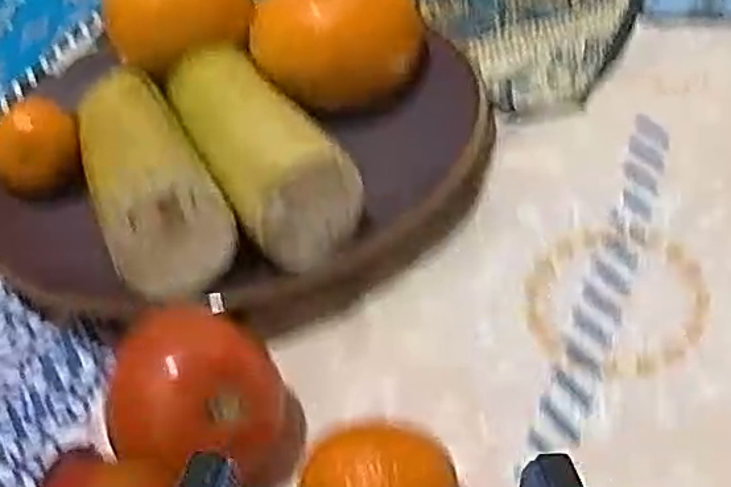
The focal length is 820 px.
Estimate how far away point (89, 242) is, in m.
0.273
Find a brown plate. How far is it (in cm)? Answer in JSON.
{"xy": [422, 147], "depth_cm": 27.8}
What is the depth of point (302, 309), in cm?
25.1
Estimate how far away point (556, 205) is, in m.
0.258
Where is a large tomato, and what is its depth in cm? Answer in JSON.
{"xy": [195, 386], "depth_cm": 19.7}
